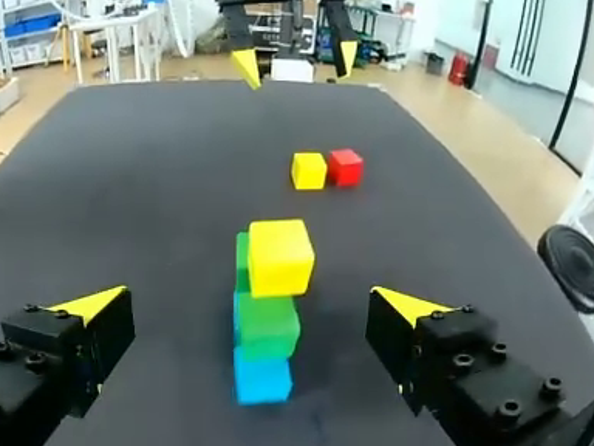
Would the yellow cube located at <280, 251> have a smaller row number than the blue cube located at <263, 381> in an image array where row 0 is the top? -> yes
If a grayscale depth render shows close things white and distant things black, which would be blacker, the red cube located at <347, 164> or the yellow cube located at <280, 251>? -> the red cube
